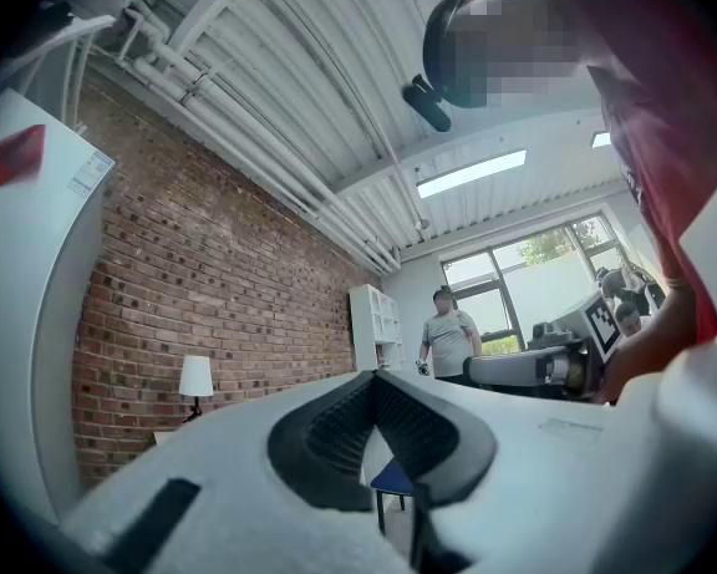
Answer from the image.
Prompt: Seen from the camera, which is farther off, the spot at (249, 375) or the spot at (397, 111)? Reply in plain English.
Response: Farther: the spot at (397, 111)

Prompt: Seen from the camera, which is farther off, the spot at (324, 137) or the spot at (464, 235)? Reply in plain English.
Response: Farther: the spot at (464, 235)

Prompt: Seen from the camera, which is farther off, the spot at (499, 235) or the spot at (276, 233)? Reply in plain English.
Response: Farther: the spot at (499, 235)

